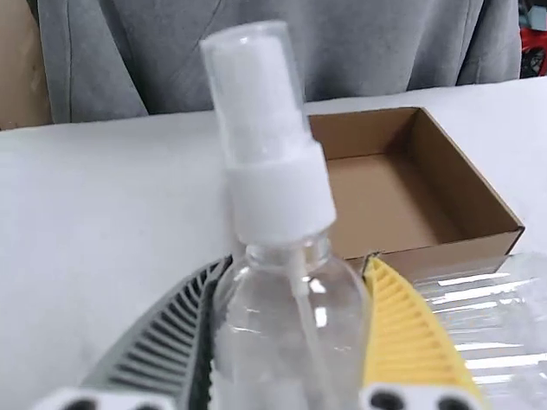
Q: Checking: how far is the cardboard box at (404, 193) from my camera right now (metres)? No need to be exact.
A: 0.35 metres
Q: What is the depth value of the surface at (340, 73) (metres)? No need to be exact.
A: 0.43 metres
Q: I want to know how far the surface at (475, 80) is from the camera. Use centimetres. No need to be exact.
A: 48 centimetres
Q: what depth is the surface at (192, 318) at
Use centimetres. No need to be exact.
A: 13 centimetres
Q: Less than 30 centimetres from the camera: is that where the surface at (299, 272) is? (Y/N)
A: Y
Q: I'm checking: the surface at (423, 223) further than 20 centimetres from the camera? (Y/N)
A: Y
